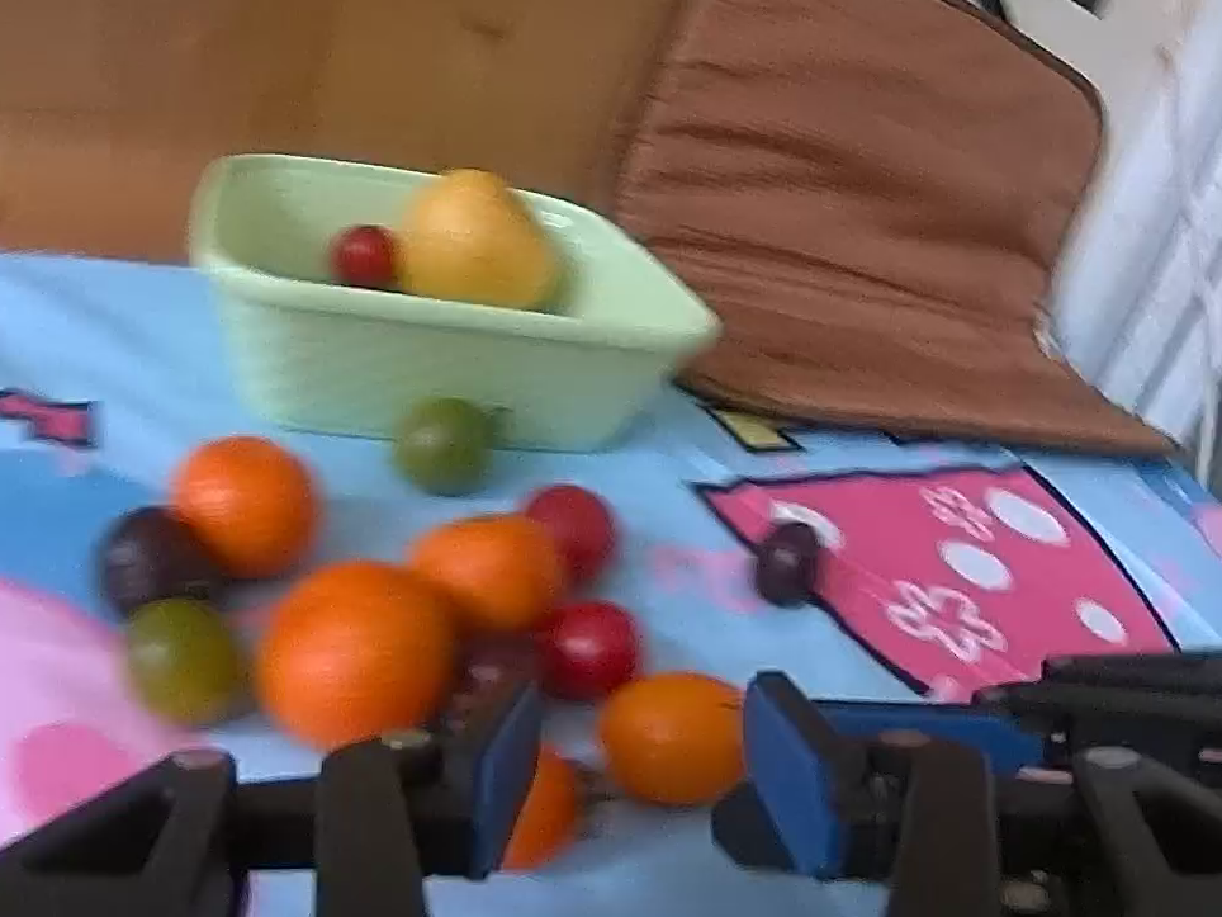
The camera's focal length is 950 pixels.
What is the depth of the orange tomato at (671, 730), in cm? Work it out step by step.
Actual span: about 2.9 cm
Opposite edges: (671, 674), (671, 804)
Span in pixels = 804 - 674 = 130 px
Distance = focal length * actual span / span in pixels = 950 * 2.9 / 130 = 21.2 cm
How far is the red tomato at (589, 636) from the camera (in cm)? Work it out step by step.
Actual span: about 2.2 cm
Opposite edges: (588, 603), (593, 698)
Span in pixels = sqrt((593 - 588)^2 + (698 - 603)^2) = 95 px
Distance = focal length * actual span / span in pixels = 950 * 2.2 / 95 = 22.0 cm
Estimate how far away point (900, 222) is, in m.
0.557
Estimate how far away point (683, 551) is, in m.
0.290
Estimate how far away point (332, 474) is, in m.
0.266
